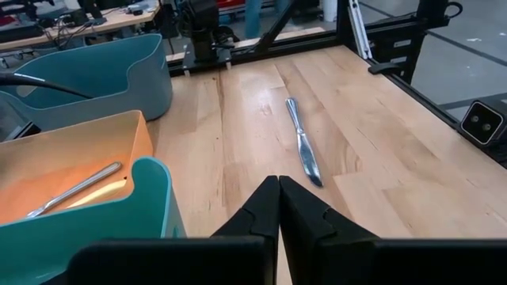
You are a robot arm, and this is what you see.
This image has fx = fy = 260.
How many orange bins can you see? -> One
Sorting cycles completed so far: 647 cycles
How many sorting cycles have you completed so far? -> 647 cycles
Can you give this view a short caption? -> Tabletop with cutlery and colourful bins
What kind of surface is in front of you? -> A light wooden tabletop
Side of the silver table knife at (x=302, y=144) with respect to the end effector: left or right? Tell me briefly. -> Measured against the claw, the silver table knife at (x=302, y=144) lies right.
